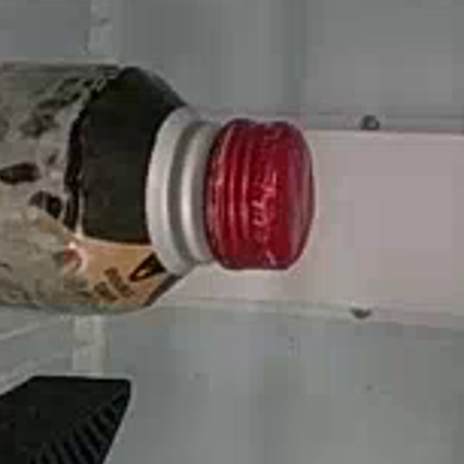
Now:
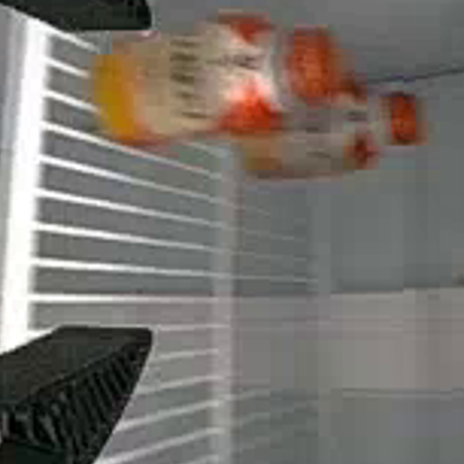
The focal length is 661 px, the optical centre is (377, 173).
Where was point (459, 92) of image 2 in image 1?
out of view
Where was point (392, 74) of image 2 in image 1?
out of view
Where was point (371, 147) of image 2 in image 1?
out of view
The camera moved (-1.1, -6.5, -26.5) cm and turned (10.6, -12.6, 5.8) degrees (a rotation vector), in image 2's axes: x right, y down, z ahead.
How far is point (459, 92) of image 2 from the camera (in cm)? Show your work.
In image 1: out of view, so can't triangulate
Estimated depth ≈ 60.4 cm
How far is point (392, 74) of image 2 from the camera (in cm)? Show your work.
In image 1: out of view, so can't triangulate
Estimated depth ≈ 59.3 cm
